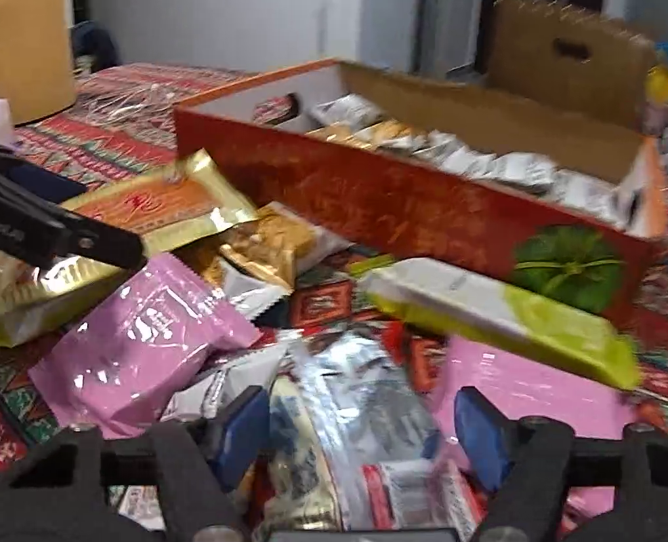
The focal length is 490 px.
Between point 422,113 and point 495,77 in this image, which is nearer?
point 422,113

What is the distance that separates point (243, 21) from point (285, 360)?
3330mm

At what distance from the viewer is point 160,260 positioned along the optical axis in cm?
23.3

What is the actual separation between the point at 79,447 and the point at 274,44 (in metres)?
3.232

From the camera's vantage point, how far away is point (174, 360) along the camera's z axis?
7.31 inches

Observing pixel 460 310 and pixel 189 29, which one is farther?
pixel 189 29

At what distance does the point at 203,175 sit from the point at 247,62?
314.5 centimetres

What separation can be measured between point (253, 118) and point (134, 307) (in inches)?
9.66

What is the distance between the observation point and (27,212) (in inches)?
6.50

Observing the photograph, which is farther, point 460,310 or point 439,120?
point 439,120

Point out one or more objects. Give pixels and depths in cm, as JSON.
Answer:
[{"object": "silver foil packet", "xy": [362, 412], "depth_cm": 13.1}]

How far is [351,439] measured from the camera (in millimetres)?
125

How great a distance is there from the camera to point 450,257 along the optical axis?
26.7 cm

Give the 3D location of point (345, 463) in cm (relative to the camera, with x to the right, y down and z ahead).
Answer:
(0.3, 5.0, 11.9)

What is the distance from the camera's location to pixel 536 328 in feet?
0.705

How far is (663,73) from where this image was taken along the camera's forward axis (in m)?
1.930

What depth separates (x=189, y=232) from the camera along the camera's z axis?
0.257 m

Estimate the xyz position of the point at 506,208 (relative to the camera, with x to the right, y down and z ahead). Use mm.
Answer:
(86, -32, 233)
